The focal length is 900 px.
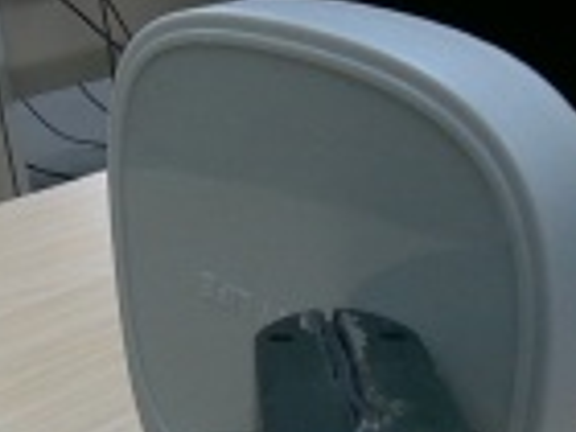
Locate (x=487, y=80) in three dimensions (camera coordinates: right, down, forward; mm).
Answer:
(20, -14, 94)

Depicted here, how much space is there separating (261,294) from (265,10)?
0.142ft

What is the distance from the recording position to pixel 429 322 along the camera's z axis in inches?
4.10

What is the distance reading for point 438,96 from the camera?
0.300 ft

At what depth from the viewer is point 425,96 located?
0.302 feet

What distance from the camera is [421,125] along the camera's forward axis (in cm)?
9.4

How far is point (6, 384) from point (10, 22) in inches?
56.40

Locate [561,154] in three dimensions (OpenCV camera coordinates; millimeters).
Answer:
(28, -6, 94)

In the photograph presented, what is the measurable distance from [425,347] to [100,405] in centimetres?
25.3

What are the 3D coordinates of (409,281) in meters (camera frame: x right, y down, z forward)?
(0.014, 0.008, 0.104)

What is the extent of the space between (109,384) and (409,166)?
0.890ft

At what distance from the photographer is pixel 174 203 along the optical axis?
0.461 ft

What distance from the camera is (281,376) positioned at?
96mm

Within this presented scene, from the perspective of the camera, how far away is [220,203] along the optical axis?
13.0cm

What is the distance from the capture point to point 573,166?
0.309 ft

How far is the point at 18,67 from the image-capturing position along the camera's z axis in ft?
5.58
